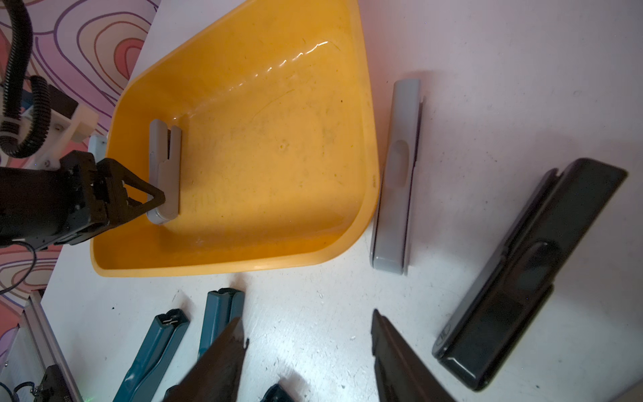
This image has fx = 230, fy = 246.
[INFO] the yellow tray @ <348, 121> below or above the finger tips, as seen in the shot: above
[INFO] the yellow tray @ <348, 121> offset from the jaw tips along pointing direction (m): 0.18
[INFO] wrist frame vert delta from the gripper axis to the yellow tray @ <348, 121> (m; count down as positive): -0.05
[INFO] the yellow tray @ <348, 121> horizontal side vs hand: right
